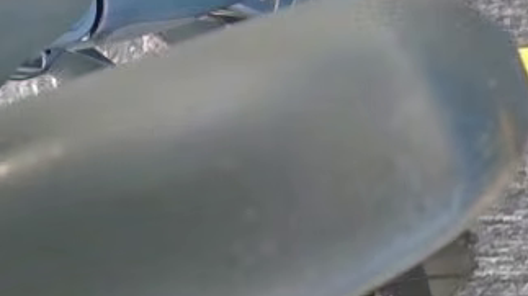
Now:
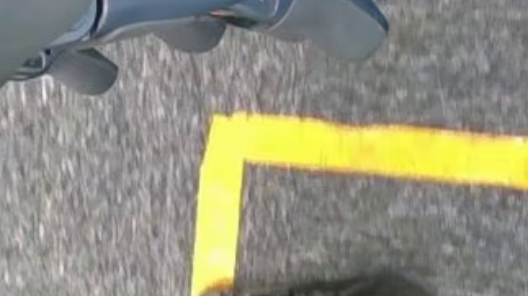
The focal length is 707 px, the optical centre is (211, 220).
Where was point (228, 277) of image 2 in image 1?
hidden
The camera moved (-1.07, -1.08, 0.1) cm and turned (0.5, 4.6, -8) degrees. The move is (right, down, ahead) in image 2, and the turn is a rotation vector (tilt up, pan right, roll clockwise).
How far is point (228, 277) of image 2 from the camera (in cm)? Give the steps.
Same point in image 1: hidden, so can't triangulate
Depth by eye ≈ 22.4 cm
